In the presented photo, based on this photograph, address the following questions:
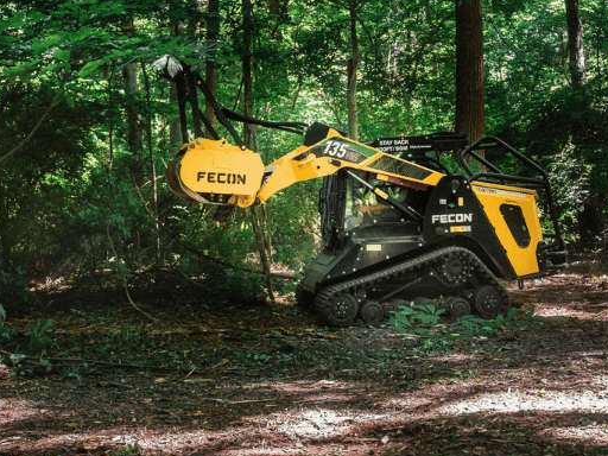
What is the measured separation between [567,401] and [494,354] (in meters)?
1.52

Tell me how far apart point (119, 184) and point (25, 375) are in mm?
3942

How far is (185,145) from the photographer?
6.64 meters

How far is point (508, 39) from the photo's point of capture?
21.1 m

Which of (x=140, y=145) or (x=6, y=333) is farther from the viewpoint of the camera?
(x=140, y=145)

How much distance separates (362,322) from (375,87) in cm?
876

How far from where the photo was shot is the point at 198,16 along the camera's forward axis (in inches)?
360

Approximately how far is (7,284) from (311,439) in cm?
497

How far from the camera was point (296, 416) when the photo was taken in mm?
5054

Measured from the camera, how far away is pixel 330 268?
25.8 feet

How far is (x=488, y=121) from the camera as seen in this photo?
51.2ft

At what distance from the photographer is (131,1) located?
856cm

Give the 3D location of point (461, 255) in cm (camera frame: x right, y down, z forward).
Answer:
(155, 28, 823)

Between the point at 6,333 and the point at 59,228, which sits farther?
the point at 59,228

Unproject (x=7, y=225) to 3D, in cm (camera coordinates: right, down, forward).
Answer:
(-347, -3, 918)

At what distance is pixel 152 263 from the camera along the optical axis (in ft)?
31.5

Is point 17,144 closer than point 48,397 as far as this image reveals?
No

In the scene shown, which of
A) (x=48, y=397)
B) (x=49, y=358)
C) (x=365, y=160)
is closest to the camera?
(x=48, y=397)

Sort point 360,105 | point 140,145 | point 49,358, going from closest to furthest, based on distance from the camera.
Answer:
point 49,358 < point 140,145 < point 360,105

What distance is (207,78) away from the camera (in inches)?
409

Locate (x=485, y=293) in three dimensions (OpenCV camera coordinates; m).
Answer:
(1.79, 0.66, 8.30)

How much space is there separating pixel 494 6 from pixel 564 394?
33.0 feet

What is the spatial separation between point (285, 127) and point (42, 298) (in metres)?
3.46
